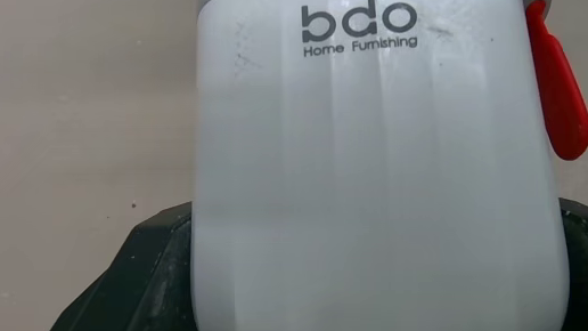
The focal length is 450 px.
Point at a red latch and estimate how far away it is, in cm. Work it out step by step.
Location: (563, 104)
Opposite edges: (529, 6), (579, 155)
Size in the image = sqrt((579 - 529)^2 + (155 - 6)^2) = 157 px
True size: about 3.0 cm
Depth = focal length * true size / size in the image = 450 * 3.0 / 157 = 8.6 cm
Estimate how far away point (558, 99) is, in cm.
8.6
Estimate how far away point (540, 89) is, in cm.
8.8
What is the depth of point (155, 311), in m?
0.063
